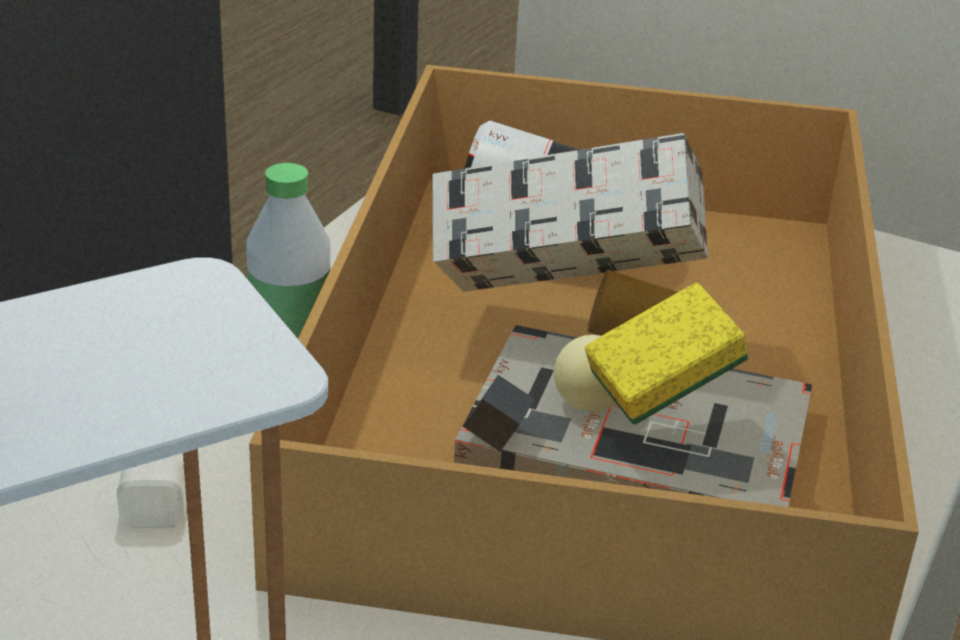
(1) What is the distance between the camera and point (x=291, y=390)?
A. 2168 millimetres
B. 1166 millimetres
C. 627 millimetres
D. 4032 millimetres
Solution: C
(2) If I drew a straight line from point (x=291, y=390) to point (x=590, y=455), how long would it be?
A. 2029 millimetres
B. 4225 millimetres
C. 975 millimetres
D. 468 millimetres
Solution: D
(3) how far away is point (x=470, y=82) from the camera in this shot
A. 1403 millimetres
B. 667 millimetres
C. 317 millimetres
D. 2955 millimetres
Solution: A
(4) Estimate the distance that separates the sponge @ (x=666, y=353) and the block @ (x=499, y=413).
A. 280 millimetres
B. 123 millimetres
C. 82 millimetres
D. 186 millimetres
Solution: B
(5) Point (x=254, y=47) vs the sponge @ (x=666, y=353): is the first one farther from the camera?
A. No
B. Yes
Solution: B
